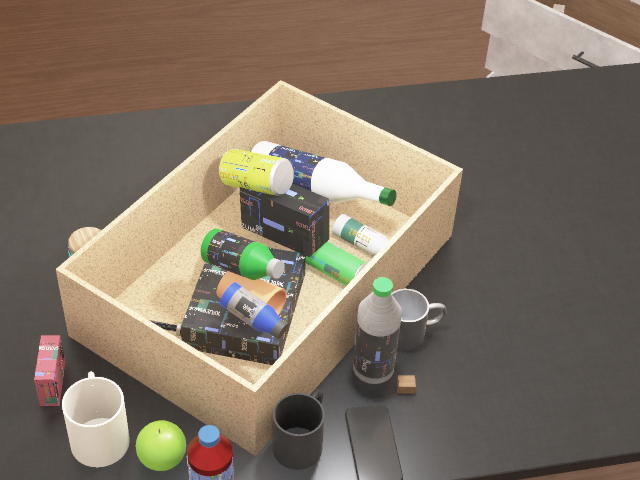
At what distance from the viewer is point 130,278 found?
6.779ft

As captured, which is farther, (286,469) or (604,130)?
(604,130)

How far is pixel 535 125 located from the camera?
241.6 cm

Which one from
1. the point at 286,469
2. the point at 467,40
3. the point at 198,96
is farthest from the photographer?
the point at 467,40

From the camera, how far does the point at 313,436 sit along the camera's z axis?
1.780 m

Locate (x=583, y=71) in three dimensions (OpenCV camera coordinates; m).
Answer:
(0.570, -0.364, 2.543)

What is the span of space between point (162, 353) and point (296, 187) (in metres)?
0.410

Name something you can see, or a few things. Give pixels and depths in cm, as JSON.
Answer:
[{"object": "block", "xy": [406, 384], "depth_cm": 193.0}, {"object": "box", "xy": [287, 218], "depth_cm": 203.2}]

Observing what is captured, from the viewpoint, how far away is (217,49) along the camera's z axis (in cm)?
384.7

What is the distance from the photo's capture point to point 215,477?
1.722 m

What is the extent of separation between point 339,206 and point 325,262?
0.618 ft

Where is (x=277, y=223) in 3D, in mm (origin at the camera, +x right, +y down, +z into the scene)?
(-74, -29, 2055)

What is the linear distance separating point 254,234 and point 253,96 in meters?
1.585

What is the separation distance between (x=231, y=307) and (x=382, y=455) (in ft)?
1.091

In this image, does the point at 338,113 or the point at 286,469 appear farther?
the point at 338,113

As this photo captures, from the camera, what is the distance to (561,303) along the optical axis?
208.8cm

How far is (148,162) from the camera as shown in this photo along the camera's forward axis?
2.298 m

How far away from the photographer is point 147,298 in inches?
80.99
